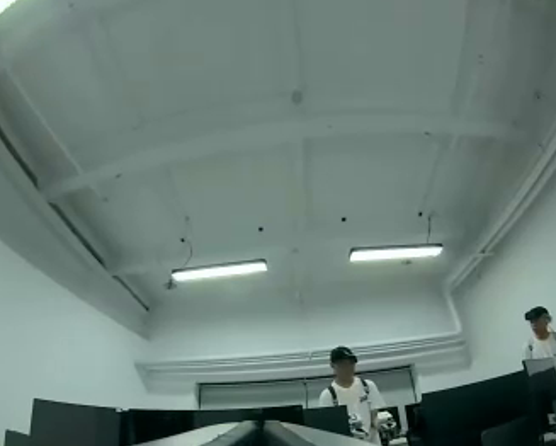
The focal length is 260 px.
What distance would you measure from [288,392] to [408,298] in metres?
2.528

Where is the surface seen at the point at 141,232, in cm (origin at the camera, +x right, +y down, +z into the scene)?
(-185.3, 6.0, 329.7)

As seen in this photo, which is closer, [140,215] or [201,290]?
[140,215]

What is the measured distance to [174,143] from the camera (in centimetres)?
235.7

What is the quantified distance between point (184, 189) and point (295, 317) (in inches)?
100.32

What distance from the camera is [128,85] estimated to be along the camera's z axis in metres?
2.051

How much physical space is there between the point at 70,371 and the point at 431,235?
197.65 inches

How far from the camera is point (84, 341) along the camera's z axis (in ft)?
7.964

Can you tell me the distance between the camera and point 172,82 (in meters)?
2.109

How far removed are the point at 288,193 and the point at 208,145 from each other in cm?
108.7

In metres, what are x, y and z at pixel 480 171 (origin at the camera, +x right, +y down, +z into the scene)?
(2.481, -0.770, 2.858)

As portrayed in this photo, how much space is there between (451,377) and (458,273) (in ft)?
5.542

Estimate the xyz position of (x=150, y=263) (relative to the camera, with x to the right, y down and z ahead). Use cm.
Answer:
(-183.3, 51.0, 342.7)

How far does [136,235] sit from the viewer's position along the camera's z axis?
3.325 m

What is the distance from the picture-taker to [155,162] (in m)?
2.463

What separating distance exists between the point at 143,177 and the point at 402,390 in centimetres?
474.3

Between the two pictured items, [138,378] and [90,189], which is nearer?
[90,189]

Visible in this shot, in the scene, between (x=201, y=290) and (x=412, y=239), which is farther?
(x=201, y=290)

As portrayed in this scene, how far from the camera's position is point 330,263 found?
3.885 m

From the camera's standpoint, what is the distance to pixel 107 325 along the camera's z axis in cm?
300.3

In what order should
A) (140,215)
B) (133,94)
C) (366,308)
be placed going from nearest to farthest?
(133,94) → (140,215) → (366,308)

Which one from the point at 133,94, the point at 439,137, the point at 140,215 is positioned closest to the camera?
the point at 133,94

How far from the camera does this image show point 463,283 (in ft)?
12.150
